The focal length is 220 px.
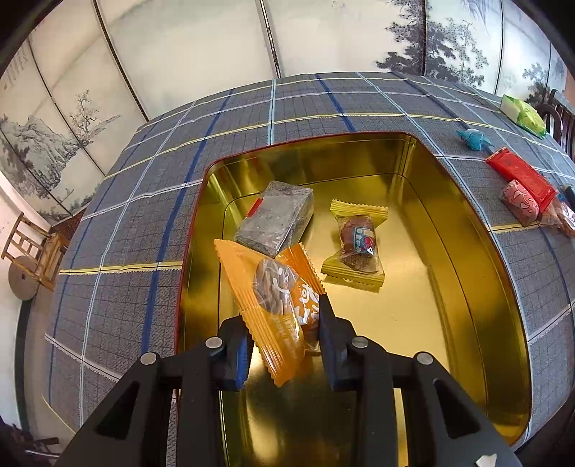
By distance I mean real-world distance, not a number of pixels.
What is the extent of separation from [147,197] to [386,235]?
28.0 centimetres

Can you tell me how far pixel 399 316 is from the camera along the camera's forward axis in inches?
4.93

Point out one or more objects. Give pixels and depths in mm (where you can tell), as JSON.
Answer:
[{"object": "yellow-wrapped candy", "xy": [355, 244], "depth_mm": 133}, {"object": "open gold tin", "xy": [413, 305], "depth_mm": 127}, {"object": "red packet", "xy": [521, 175]}, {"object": "blue candy", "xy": [474, 139]}, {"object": "pink candy", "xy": [521, 203]}, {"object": "orange snack packet", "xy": [273, 287], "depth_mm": 96}]

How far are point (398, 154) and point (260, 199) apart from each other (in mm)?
128

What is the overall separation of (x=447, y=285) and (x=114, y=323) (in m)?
0.285

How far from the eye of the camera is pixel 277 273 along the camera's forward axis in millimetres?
100

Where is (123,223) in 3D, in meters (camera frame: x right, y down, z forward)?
(-0.210, -0.027, 0.229)

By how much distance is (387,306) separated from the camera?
0.428 feet

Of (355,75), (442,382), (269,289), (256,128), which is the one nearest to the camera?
(442,382)

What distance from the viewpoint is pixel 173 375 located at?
0.061m

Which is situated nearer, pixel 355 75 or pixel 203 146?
pixel 203 146

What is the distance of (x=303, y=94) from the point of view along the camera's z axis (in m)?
0.341

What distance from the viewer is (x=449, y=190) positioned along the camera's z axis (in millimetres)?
121

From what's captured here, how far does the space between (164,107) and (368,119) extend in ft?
2.301

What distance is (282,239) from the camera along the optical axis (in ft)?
0.451

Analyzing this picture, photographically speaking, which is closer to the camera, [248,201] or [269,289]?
[269,289]

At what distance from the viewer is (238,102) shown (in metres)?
0.373

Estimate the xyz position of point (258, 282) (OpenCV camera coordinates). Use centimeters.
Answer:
(-1.2, 1.7, 9.7)
